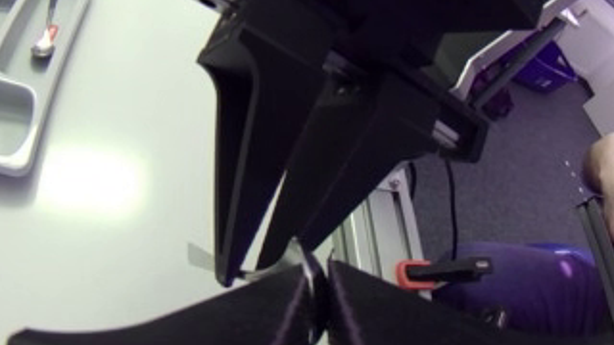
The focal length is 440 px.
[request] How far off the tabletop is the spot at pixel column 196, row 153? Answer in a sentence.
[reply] It's 0.0 centimeters up.
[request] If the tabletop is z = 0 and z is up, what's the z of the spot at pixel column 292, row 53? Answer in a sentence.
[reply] It's 27.5 centimeters up.
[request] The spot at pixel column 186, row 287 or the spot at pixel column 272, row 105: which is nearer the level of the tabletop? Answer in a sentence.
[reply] It's the spot at pixel column 186, row 287.
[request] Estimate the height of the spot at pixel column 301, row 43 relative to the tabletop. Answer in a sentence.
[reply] It's 27.6 centimeters up.
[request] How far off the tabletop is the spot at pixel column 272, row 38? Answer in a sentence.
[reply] Its height is 27.6 centimeters.
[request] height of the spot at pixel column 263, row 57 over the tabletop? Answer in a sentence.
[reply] Its height is 27.2 centimeters.
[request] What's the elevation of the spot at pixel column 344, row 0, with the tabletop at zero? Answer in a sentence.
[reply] It's 28.8 centimeters up.
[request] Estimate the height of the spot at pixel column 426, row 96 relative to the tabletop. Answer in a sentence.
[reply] Its height is 26.6 centimeters.
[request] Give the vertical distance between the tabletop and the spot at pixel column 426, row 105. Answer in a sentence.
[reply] It's 26.5 centimeters up.
